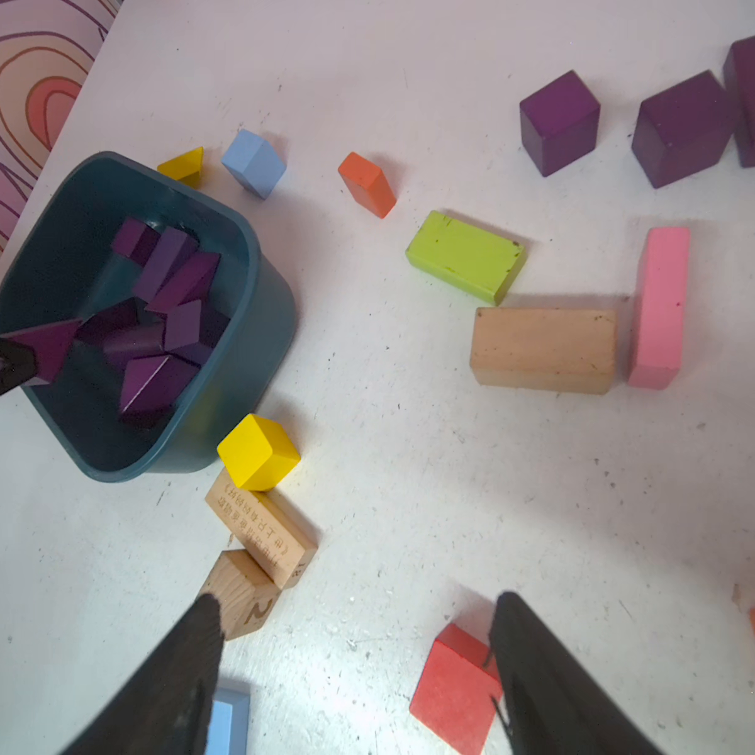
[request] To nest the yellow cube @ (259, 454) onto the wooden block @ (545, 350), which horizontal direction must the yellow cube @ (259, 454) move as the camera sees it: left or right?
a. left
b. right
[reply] b
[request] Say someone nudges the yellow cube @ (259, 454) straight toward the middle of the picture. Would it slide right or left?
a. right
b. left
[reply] a
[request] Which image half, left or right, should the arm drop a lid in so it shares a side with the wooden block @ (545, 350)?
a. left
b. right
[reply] b
